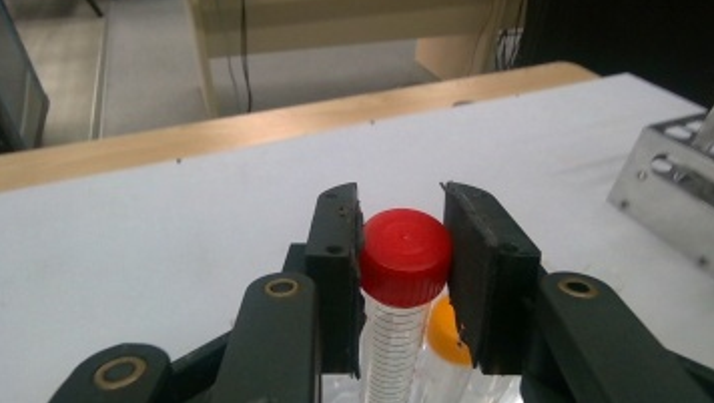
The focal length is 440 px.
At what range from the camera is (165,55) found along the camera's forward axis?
7.792 feet

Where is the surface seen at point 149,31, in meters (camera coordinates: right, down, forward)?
(-1.273, -1.045, 2.672)

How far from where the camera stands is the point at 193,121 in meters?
1.824

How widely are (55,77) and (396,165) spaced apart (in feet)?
7.656

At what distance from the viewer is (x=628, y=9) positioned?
1141mm

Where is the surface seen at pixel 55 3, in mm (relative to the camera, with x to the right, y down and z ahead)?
(-2112, -1389, 3043)

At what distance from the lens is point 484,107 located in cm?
50.7

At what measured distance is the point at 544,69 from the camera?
2.159 feet

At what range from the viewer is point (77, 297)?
27.4cm

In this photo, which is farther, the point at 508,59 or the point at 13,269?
the point at 508,59

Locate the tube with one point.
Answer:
[394,325]

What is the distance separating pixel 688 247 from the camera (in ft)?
1.062

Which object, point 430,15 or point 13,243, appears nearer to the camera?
point 13,243

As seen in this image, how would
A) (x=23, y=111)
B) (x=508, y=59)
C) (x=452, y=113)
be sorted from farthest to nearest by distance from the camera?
(x=508, y=59), (x=23, y=111), (x=452, y=113)

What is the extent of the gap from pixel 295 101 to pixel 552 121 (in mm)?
1606

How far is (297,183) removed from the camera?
380 mm

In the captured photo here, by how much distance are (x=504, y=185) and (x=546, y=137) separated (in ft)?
0.361

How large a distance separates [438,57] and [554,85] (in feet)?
5.605
